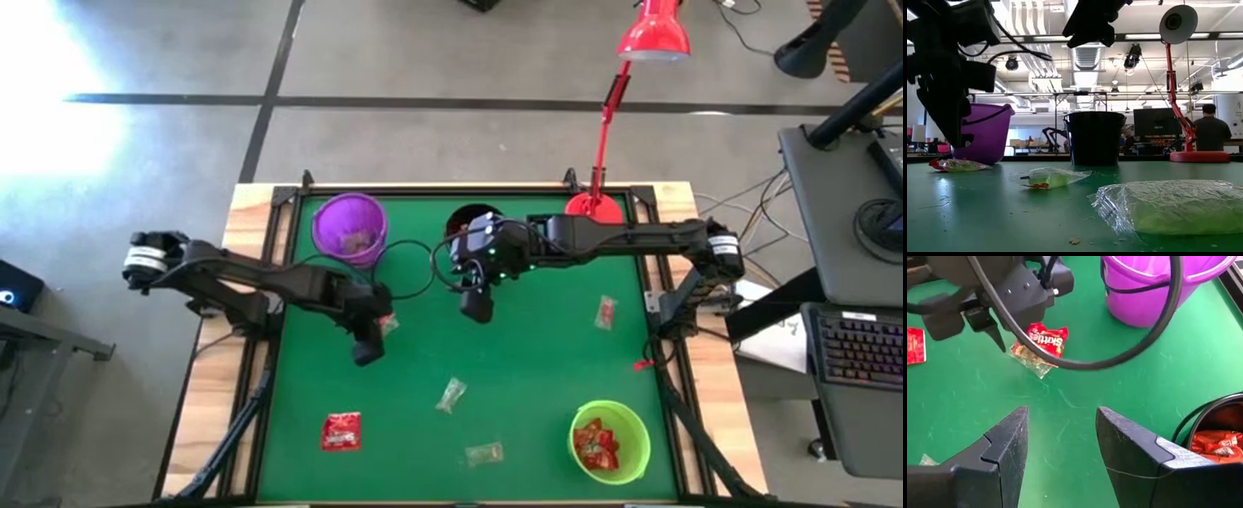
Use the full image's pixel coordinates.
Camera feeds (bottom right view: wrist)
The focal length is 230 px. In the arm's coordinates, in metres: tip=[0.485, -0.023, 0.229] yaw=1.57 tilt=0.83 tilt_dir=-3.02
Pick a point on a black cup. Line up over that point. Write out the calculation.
Black cup: pixel (1225, 430)
Going straight down, the gripper lands at: (1075, 467)
Error right in the picture ≈ 0.179 m
Error up in the picture ≈ 0.035 m
Picture right, in the arm's axes = (cos(yaw), sin(yaw)) = (cos(1.57), sin(1.57)) = (0.001, 1.000)
Picture up, in the arm's axes = (-sin(yaw), cos(yaw)) = (-1.000, 0.001)
Move = error right × picture right + error up × picture up = 0.179 × (0.001, 1.000) + 0.035 × (-1.000, 0.001) = (-0.035, 0.179) m
Goal = tip + move = (0.485, -0.023) + (-0.035, 0.179) = (0.450, 0.156) m
Length of the move = √((-0.035)² + 0.179²) = 0.182 m
Lined up before moving (within 0.02 m)? 0.182 ≥ 0.02, so no
